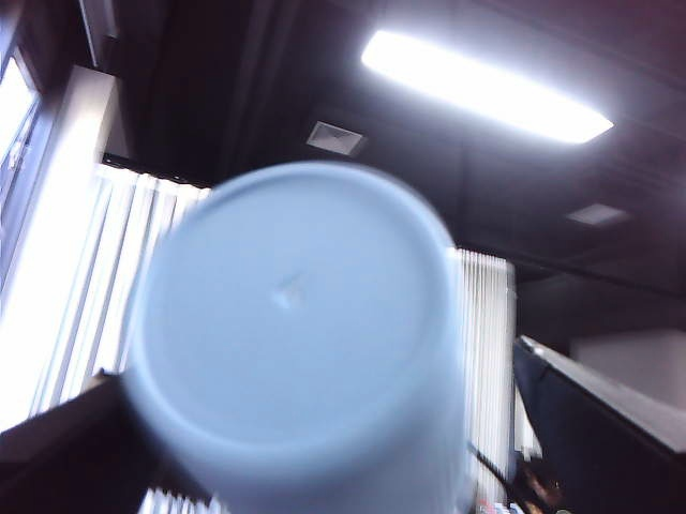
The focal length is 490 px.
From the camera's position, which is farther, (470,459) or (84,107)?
(84,107)

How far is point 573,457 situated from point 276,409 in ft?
0.201

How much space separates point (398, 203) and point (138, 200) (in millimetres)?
2876

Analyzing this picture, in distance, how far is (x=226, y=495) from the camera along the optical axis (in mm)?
80

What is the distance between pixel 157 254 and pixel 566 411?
0.088 meters

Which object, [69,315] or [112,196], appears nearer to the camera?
[69,315]

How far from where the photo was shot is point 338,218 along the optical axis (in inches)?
3.72

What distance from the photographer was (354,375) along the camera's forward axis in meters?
0.080

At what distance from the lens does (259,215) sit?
9.7 cm

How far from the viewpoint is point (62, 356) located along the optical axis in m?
2.404

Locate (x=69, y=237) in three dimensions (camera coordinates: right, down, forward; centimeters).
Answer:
(-148.6, -10.7, 258.0)

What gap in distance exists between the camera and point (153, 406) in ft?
0.267

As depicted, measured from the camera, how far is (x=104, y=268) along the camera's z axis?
256.6 cm

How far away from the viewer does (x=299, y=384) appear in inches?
3.16

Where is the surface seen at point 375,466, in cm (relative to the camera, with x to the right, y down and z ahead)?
(0.4, 3.3, 7.8)

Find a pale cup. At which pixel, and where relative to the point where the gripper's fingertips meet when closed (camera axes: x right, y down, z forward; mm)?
(291, 321), offset (-11, -15, -47)

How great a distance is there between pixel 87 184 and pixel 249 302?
9.884 feet

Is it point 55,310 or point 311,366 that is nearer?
point 311,366
